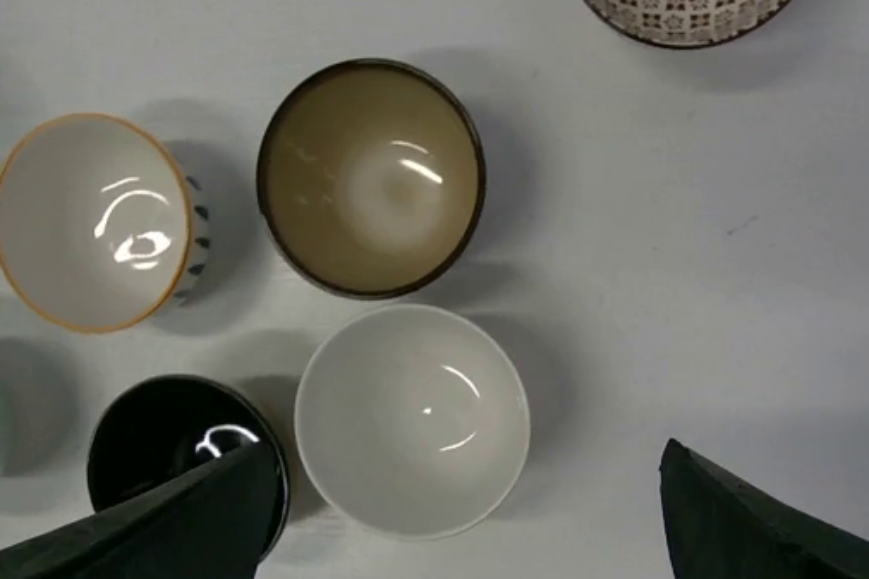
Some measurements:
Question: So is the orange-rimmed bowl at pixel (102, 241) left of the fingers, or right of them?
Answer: left

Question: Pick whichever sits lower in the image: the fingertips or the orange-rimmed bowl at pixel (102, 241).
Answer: the fingertips

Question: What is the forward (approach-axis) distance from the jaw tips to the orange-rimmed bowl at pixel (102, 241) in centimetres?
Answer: 23.3

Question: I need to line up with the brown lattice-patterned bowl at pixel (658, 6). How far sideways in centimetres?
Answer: 9.2 to the right

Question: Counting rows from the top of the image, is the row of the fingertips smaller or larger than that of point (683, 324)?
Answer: larger

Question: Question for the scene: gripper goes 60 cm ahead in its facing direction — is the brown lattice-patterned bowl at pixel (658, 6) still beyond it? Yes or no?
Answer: no

